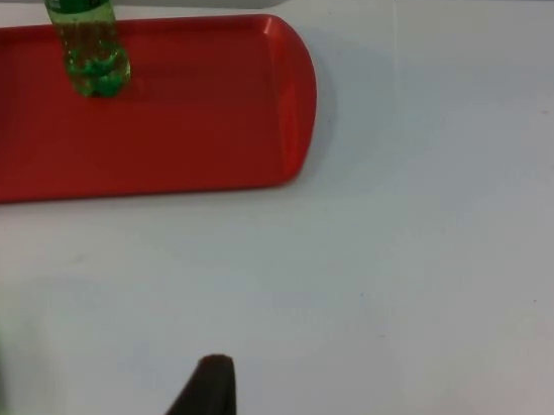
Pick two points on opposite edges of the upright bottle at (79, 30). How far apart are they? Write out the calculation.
Real size ≈ 5.2 cm
Endpoints: (59, 36), (115, 22)
Apparent size = √((115 - 59)² + (36 - 22)²) = 58 px
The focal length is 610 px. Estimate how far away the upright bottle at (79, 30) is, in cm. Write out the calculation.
Depth = focal length × real size / apparent size = 610 × 5.2 / 58 = 54.7 cm
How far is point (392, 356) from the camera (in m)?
0.43
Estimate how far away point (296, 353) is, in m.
0.43
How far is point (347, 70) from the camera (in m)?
0.64
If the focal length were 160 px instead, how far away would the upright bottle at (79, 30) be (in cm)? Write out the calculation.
Depth = focal length × real size / apparent size = 160 × 5.2 / 58 = 14.3 cm
